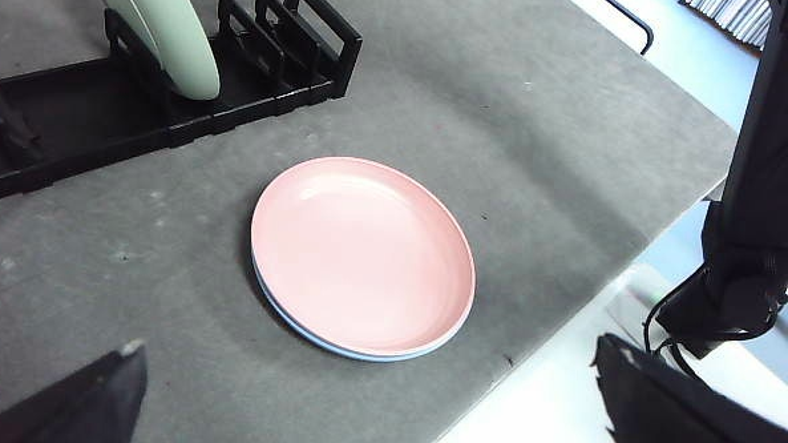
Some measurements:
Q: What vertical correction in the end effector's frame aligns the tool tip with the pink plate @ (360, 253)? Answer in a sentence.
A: Move 15.5 centimeters down.
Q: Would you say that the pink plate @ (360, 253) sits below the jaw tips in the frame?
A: No.
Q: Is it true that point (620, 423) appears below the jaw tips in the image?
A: Yes.
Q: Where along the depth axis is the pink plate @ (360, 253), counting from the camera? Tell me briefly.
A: Estimated at 54.3 centimeters.
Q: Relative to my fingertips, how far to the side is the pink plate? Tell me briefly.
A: Maybe 1.2 centimeters left.
